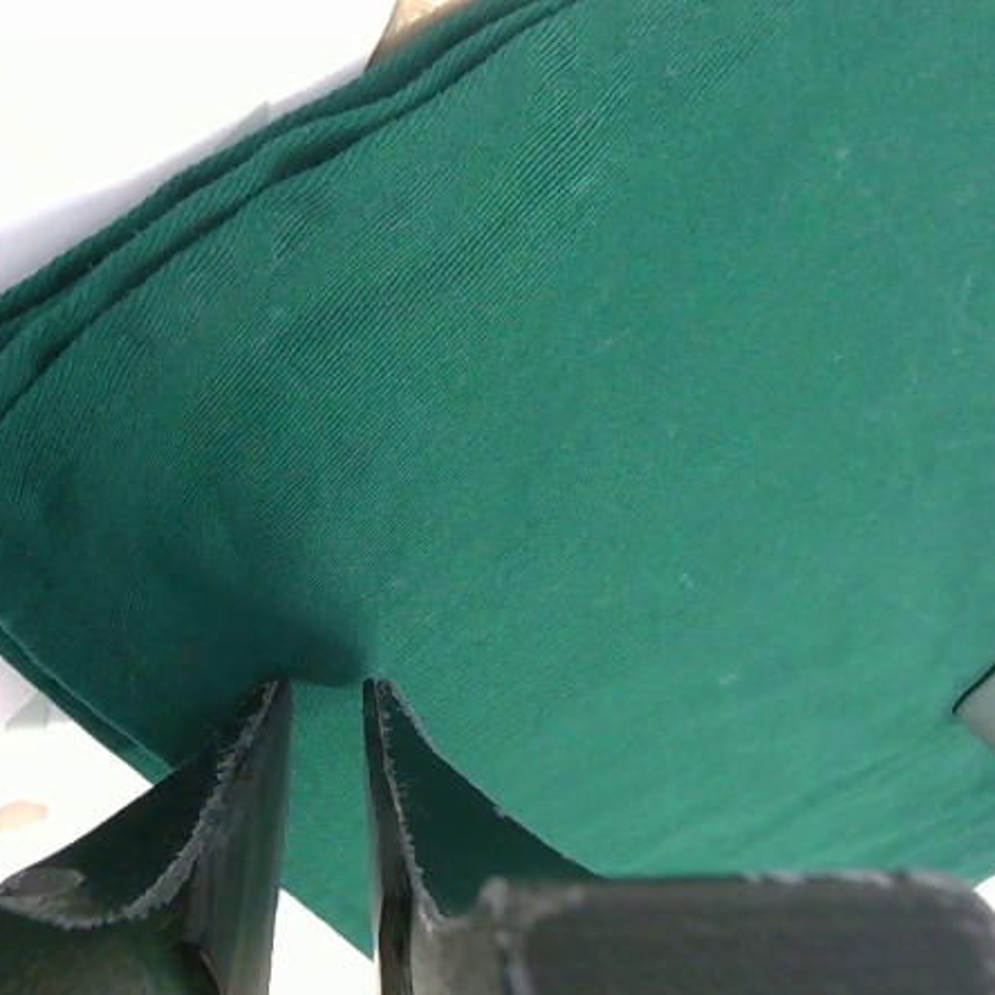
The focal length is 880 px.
the cloth seen at (592, 382) depth along approach from fingertips:
2.3 centimeters
L/R of the cloth seen at (592, 382) w.r.t. gripper:
right
